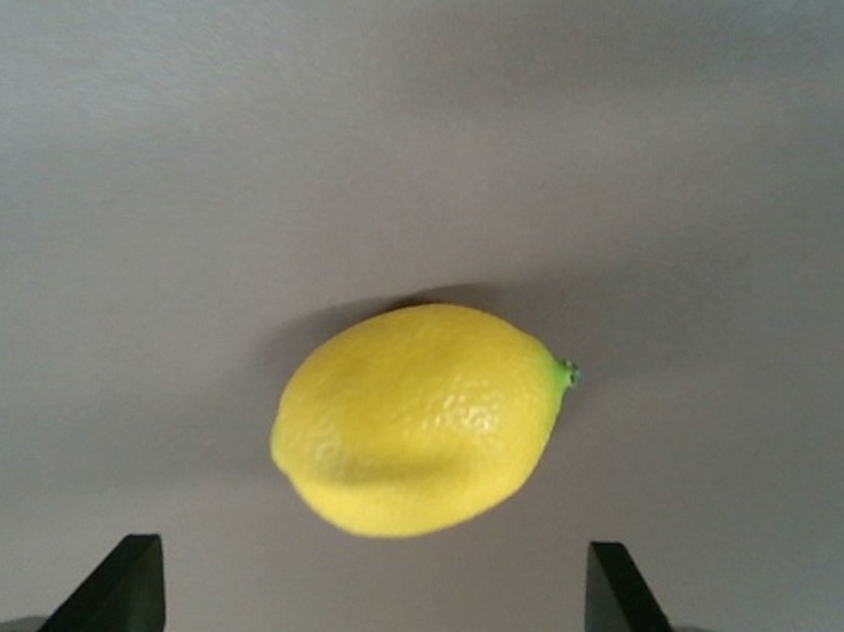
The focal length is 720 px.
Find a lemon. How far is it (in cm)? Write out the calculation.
Position in the image: (418, 419)
Edges: (299, 369), (530, 474)
Size in pixels = √((530 - 299)² + (474 - 369)²) = 254 px
True size ≈ 7.2 cm
Depth = focal length × true size / size in pixels = 720 × 7.2 / 254 = 20.4 cm
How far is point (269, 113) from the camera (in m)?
0.218
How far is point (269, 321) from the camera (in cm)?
24.0
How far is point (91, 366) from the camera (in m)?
0.246
